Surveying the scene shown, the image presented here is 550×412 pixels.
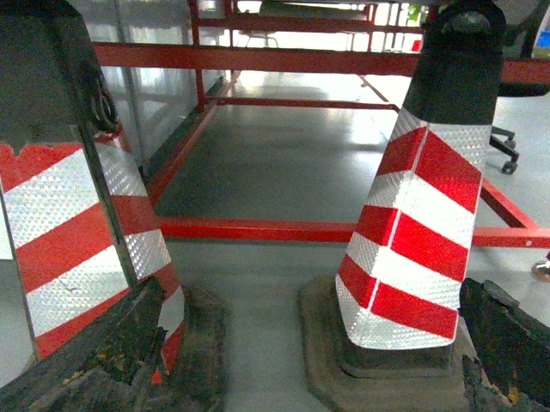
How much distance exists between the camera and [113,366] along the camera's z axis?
0.246 ft

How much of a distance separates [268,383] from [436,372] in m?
0.321

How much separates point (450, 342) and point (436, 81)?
46.1cm

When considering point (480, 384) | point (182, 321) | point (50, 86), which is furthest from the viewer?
point (182, 321)

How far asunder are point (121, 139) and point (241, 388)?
1.626 ft

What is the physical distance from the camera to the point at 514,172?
1612mm

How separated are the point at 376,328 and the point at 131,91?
108.8 cm

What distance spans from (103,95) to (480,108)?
48.3 cm

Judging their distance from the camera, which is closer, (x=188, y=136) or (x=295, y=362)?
(x=295, y=362)

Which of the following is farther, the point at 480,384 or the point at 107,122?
the point at 107,122

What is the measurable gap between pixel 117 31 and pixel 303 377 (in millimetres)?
1109

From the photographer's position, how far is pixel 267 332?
772 millimetres

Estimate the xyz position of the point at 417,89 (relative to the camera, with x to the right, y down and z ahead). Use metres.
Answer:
(0.191, -0.179, 0.492)

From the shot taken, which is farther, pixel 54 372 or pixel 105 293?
pixel 105 293

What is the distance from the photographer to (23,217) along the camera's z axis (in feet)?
1.328

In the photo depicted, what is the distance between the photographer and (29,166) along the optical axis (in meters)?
0.384

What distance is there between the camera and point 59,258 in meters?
0.431

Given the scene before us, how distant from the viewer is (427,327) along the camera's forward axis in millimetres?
613

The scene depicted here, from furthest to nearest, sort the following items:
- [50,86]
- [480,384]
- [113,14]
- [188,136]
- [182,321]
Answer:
[188,136] → [113,14] → [182,321] → [50,86] → [480,384]

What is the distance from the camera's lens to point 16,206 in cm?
39.9

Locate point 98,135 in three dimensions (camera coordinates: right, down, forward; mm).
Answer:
(-213, -92, 400)

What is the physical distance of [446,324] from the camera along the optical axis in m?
0.613

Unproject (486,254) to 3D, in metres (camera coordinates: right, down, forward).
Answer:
(0.627, 0.122, 1.061)
